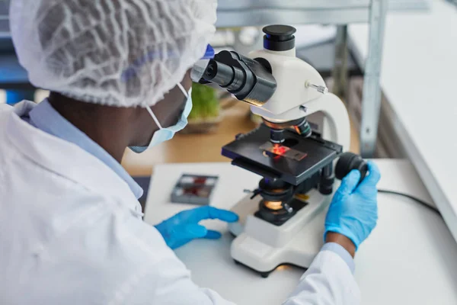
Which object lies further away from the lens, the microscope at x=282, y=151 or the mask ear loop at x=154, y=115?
The microscope.
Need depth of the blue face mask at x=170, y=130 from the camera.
105cm.
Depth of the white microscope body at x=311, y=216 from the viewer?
128cm.
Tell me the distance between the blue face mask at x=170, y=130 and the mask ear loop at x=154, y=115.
5cm.
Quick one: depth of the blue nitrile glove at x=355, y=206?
124cm.
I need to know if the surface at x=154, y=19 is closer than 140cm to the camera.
Yes.
